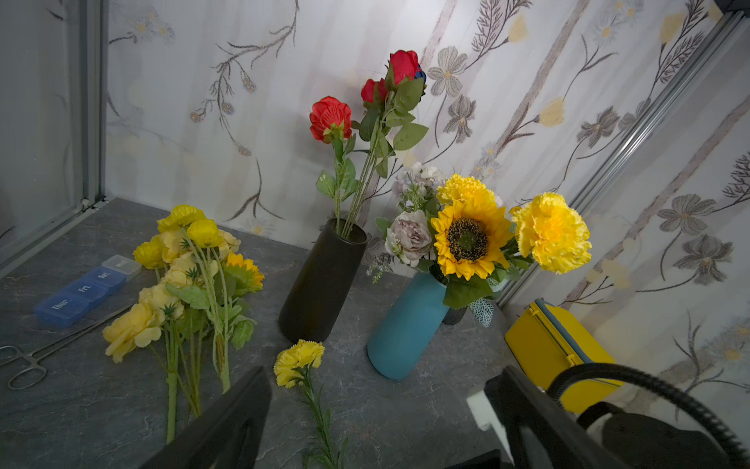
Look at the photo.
Pushing the black vase seen at 316,298 to the yellow carnation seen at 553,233 moves it, in depth from the camera, closer
With the blue vase seen at 399,341 as reference, camera depth of the yellow carnation: closer.
Decreasing the gripper's distance from the blue vase seen at 399,341 requires a lateral move to the right.
Sliding the blue vase seen at 399,341 over to the yellow carnation would move it in the image in this vertical direction: up.
The side of the image the blue vase seen at 399,341 must move toward to reach the yellow carnation is the right.
